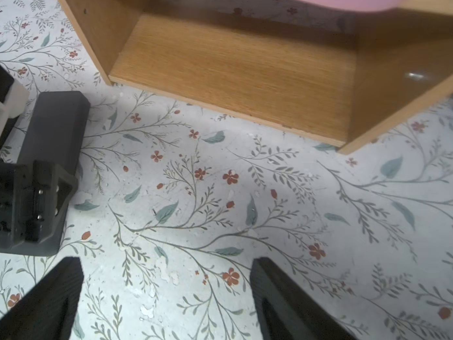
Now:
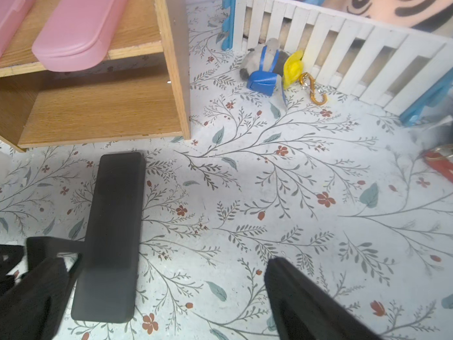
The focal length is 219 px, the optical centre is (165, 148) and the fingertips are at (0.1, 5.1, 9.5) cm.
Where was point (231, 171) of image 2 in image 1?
[404, 227]
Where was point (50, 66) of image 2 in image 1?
out of view
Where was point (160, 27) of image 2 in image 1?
out of view
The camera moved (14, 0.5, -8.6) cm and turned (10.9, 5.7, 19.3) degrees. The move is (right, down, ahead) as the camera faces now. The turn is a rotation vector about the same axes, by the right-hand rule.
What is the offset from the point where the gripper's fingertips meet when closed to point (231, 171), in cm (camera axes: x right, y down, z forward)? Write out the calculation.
Match in image 1: (404, 227)
Lens distortion: small
Without the rotation = (404, 227) rotated by (-10.9, -5.7, -19.3) degrees = (389, 187)
Disparity in x = 389 - 231 = 158 px
Pixels from centre = 389 - 165 = 224 px
Depth = (focal length * move right - pixels from centre * move ahead) / disparity = (219 * 14 - 224 * (-8.6)) / 158 = (3066 - (-1926.4)) / 158 = 4992.4 / 158 = 31.6 cm
Right of the camera ≈ 9.5 cm
Down from the camera ≈ 3.1 cm
From the fingertips = (right, down, depth) - fingertips = (9.5, 3.1, 31.6) - (0.1, 5.1, 9.5) = (9.4, -2.0, 22.1) cm
Between the fingers? no
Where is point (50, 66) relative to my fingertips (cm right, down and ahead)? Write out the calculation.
Match in image 1: out of view, so can't triangulate
Depth by eye ≈ 21.7 cm
Right of the camera ≈ -11.4 cm
Down from the camera ≈ -7.6 cm
From the fingertips = (right, down, depth) - fingertips = (-11.4, -7.6, 21.7) - (0.1, 5.1, 9.5) = (-11.5, -12.7, 12.2) cm
Between the fingers? no
